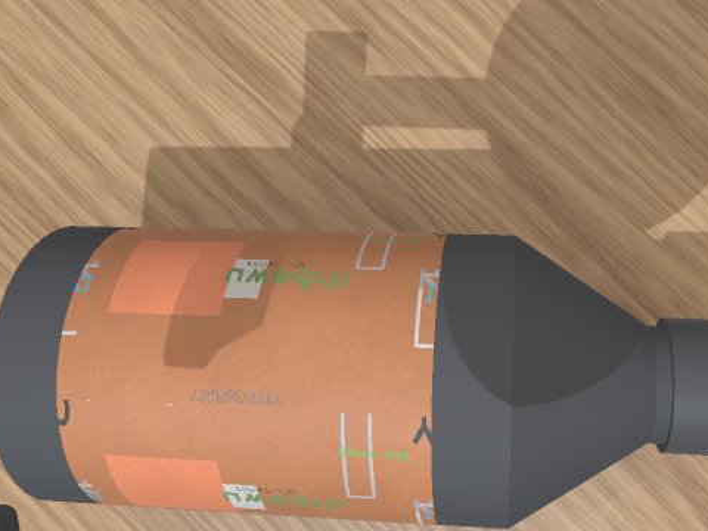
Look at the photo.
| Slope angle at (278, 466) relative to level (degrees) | 27 degrees |
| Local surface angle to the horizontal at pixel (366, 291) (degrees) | 41 degrees |
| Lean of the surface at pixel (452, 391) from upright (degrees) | 87 degrees |
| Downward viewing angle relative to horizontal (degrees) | 79 degrees |
